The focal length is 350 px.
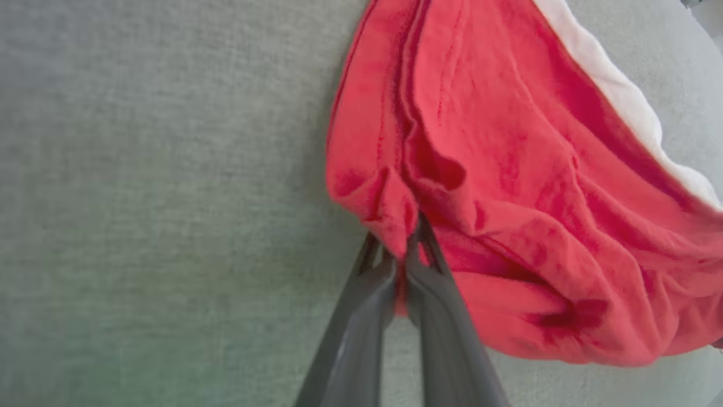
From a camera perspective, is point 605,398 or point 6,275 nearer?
point 6,275

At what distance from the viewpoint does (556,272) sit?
132 mm

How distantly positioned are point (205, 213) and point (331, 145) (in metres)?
0.043

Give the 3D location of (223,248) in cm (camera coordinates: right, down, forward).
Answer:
(-4.0, 1.3, 10.4)

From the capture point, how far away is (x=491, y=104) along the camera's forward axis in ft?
0.480

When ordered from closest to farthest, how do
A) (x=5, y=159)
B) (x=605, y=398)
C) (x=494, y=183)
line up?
(x=5, y=159)
(x=494, y=183)
(x=605, y=398)

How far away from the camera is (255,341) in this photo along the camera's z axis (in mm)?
109

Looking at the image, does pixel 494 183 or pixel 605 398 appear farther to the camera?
pixel 605 398

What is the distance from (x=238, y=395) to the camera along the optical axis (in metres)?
0.107

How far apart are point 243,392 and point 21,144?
8.7 centimetres

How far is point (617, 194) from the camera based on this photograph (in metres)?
0.197

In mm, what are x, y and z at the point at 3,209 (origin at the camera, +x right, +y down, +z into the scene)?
(-84, 1, 83)

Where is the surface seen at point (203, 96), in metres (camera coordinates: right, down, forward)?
(-0.045, -0.031, 0.102)

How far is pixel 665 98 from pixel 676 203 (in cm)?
9.8

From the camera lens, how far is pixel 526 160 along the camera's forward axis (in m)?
0.150

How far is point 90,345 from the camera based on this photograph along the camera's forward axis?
0.299 ft

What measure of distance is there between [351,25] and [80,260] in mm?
108

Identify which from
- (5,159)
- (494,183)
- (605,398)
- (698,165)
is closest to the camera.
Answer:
(5,159)

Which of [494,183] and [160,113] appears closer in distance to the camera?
[160,113]

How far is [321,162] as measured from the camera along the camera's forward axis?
11.7 cm

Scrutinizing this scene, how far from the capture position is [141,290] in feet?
0.314

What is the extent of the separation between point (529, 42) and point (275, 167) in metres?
0.147

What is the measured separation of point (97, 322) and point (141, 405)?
0.085 feet
